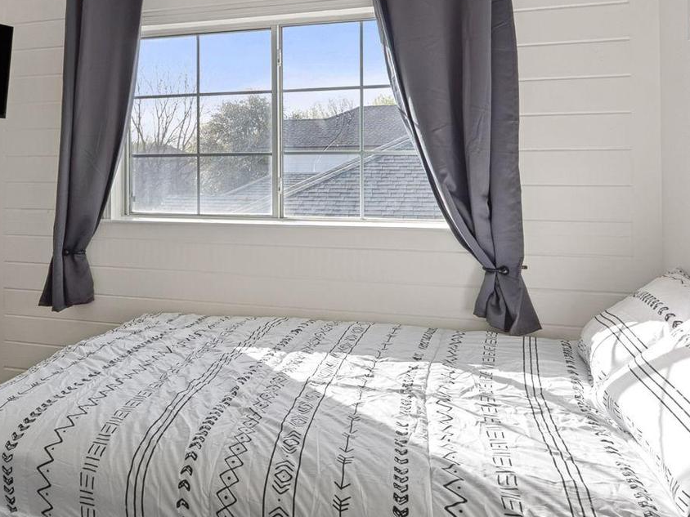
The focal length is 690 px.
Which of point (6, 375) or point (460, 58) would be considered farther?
point (6, 375)

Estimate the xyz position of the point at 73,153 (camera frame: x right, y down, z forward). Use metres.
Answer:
(-1.34, -0.52, 3.21)

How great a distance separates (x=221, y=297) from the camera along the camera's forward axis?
10.9ft

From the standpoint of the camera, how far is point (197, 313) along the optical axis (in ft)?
11.0

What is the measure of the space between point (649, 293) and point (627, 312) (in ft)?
0.35

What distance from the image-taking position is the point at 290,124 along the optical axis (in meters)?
3.27

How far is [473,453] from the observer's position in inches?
70.1

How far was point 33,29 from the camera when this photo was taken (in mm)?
3311

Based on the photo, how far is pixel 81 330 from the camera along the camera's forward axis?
3.43 metres

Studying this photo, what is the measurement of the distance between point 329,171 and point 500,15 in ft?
3.25

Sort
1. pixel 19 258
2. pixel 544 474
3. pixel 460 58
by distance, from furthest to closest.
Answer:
pixel 19 258 → pixel 460 58 → pixel 544 474

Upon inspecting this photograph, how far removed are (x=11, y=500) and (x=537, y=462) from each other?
4.36 feet

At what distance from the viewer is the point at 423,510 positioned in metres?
1.61

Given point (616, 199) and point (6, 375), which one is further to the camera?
point (6, 375)

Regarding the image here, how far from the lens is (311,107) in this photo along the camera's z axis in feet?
10.7

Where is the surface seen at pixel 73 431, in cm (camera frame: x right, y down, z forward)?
(-74, 46, 182)

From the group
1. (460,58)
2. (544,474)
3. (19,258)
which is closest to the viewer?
(544,474)

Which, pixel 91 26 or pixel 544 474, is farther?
pixel 91 26

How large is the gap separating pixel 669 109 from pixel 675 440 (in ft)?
5.26

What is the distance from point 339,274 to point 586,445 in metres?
1.51

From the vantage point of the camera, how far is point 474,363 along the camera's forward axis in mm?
2564

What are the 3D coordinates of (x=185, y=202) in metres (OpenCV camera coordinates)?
(-0.83, -0.29, 3.44)

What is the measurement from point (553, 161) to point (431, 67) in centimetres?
63
